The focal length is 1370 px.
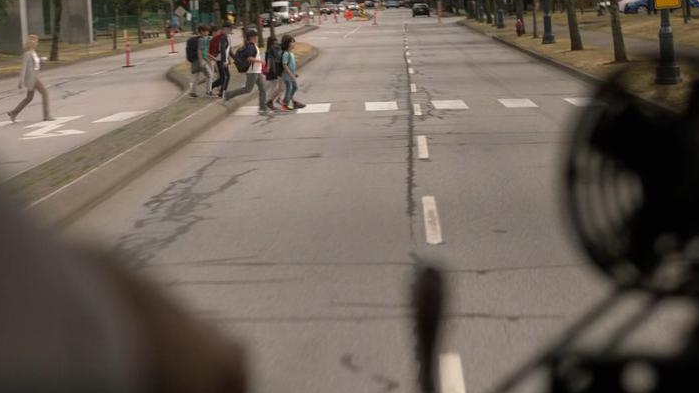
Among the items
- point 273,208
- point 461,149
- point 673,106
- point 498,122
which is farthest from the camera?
point 498,122

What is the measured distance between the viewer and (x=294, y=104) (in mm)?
28099

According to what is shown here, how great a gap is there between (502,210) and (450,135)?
8.01m

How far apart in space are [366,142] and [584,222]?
19275 mm

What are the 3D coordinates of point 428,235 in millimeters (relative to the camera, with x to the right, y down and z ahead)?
(700, 346, 12112)

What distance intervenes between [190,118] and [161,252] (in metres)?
12.6

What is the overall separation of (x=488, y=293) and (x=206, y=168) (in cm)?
938

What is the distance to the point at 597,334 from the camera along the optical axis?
777cm

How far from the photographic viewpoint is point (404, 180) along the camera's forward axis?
16.0 meters

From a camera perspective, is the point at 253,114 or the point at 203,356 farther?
the point at 253,114

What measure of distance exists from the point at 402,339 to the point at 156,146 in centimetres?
1231

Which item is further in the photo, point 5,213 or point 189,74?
point 189,74

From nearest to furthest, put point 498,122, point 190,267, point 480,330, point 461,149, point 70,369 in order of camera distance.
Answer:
point 70,369 < point 480,330 < point 190,267 < point 461,149 < point 498,122

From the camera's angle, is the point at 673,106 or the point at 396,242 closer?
the point at 673,106

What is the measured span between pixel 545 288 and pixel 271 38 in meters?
20.9

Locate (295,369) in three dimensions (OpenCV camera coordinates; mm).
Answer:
(-294, 943, 7433)

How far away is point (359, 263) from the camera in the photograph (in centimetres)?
1076

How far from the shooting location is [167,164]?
62.4 feet

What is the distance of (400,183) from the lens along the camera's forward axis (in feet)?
51.7

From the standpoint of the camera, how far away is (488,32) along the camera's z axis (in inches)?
2836

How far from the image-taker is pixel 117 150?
61.7ft

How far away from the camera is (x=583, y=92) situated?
29815 mm

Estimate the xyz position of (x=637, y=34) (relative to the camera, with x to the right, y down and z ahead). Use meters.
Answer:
(11.54, -6.49, 54.98)
